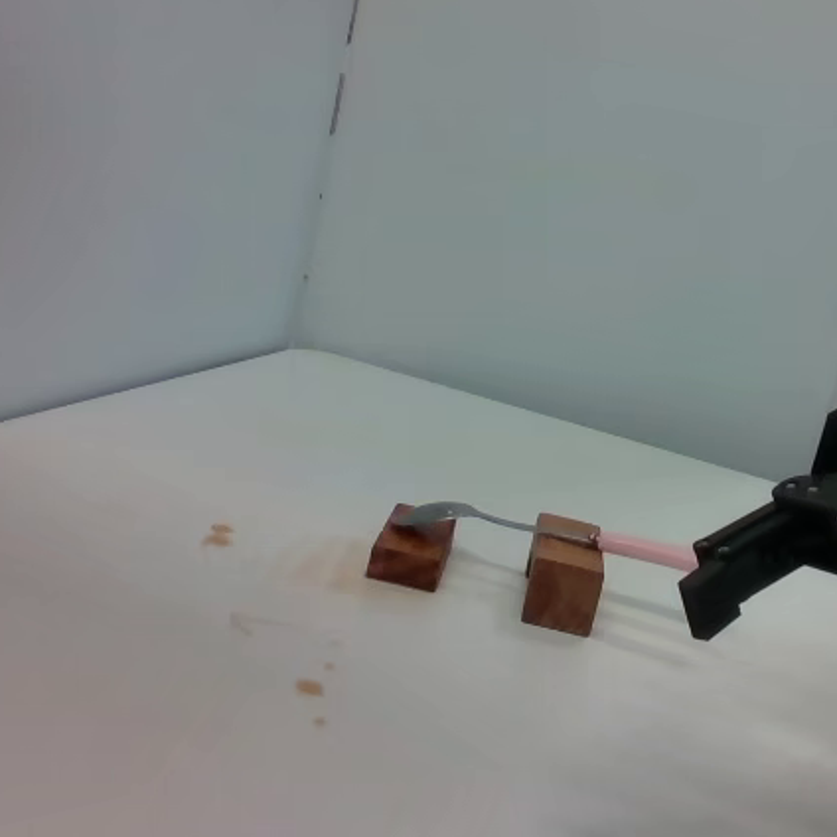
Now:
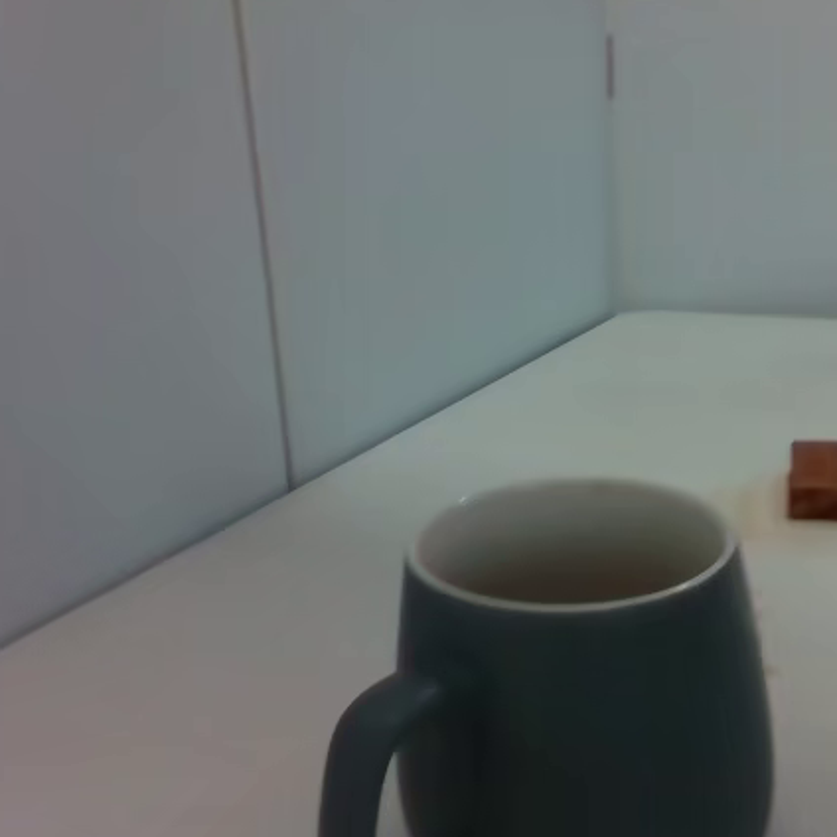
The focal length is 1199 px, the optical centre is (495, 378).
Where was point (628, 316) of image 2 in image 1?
[296, 354]
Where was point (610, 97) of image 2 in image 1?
[324, 136]
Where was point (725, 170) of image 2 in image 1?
[418, 235]
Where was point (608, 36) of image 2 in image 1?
[334, 77]
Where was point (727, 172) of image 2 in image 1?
[420, 237]
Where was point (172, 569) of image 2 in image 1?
out of view
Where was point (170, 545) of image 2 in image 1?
out of view
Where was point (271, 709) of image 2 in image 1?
out of view
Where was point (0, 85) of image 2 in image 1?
out of view
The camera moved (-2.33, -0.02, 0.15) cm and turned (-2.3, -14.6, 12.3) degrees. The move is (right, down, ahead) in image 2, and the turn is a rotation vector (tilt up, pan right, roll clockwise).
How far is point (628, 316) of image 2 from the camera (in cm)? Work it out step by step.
Same point in image 1: (296, 354)
Lens distortion: small
Corrected for the turn = (296, 354) rotated by (2.3, 14.6, -12.3) degrees = (596, 316)
Parallax in x = 596 − 628 = -32 px
Pixels from centre = 596 − 495 = 101 px
Depth = (focal length × move right − pixels from centre × move ahead) ÷ parallax = (1199 × (-2.33) − 101 × 0.15) ÷ (-32) = (-2793.67 − 15.15) ÷ (-32) = -2808.82 ÷ (-32) = 87.8 cm
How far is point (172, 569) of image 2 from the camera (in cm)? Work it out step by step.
Same point in image 1: out of view, so can't triangulate
Estimated depth ≈ 49.5 cm
